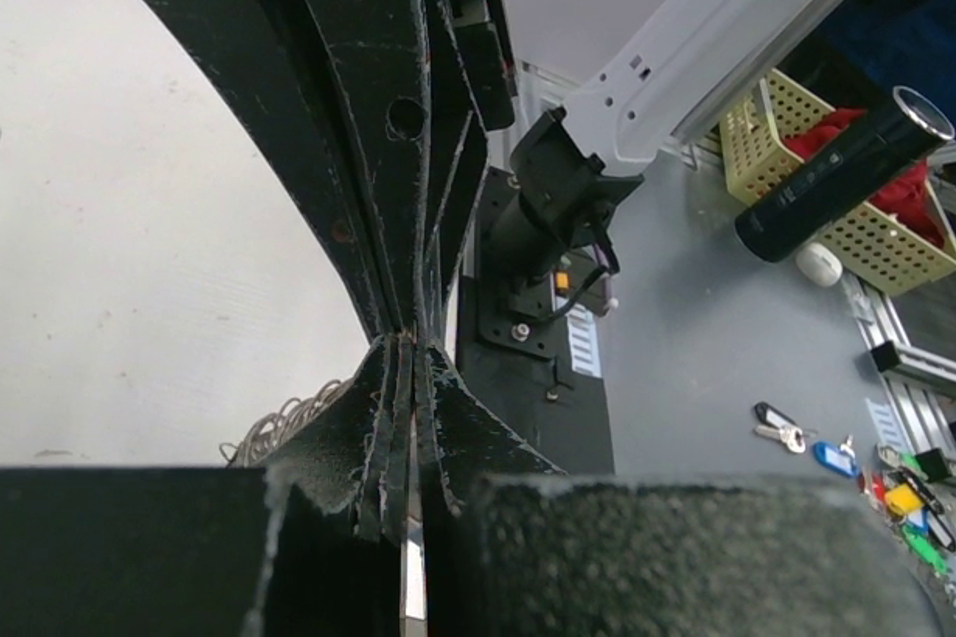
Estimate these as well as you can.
Q1. With the gripper opened to 3cm, will the black cylinder at column 899, row 132 fit between the fingers?
A1. No

Q2. Of the two, the black cylinder at column 899, row 132 and the yellow basket, which is closest to the camera?
A2. The black cylinder

Q3. From the yellow basket at column 894, row 260, how far is the black cylinder at column 899, row 132?
A3. Around 24.5cm

